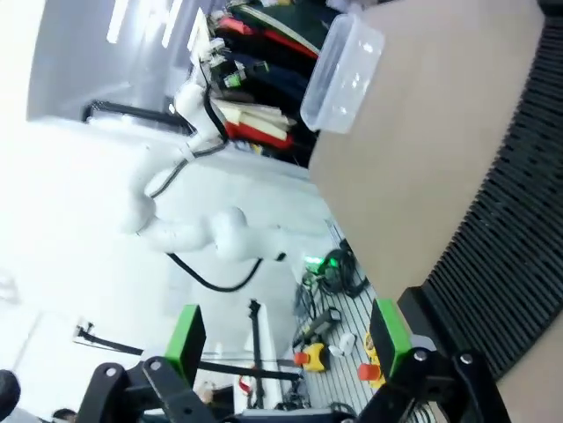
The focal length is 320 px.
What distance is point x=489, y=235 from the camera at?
31.6 cm.
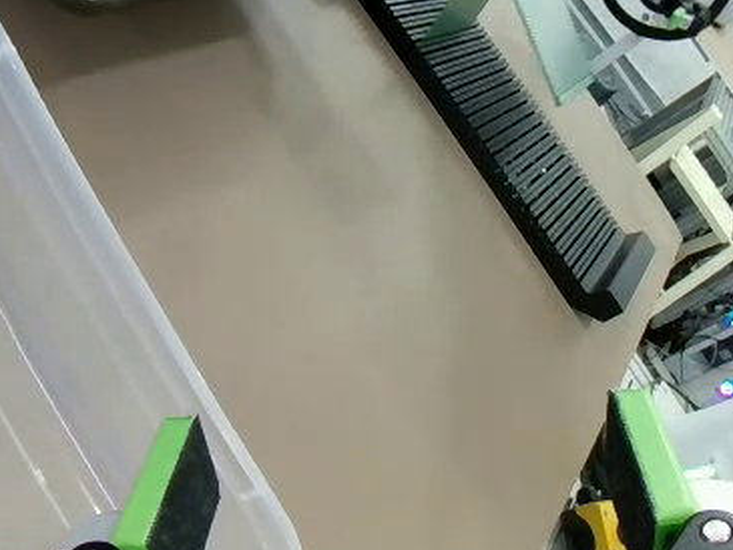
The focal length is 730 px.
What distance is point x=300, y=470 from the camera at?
43.0 cm.
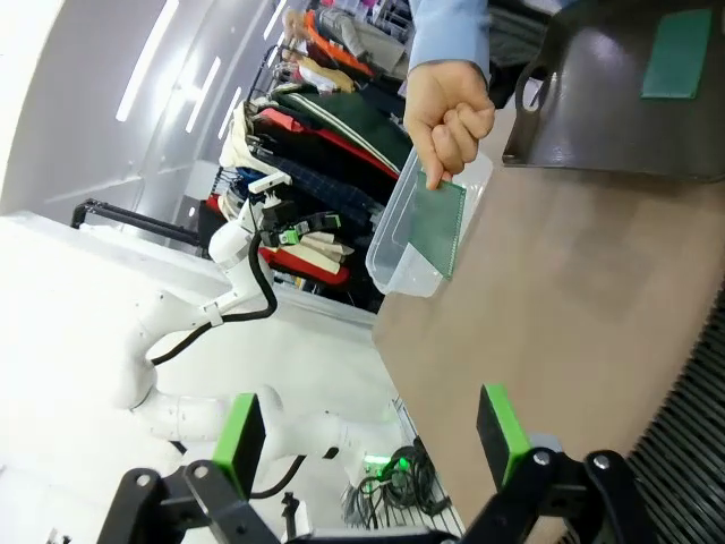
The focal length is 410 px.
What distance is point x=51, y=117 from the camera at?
165.5 cm.
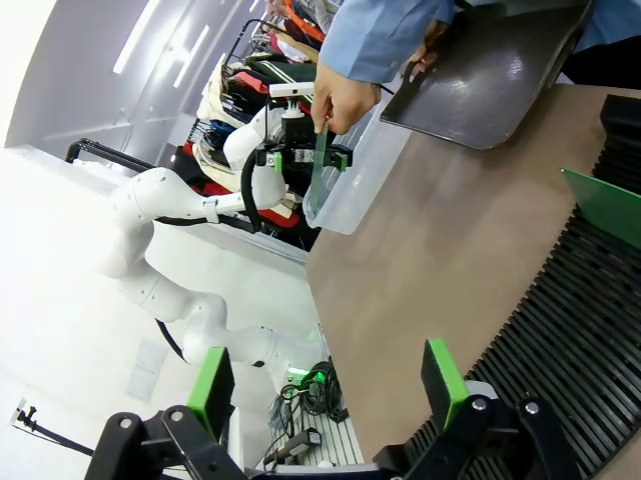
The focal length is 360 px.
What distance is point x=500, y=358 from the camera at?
32.0 cm.
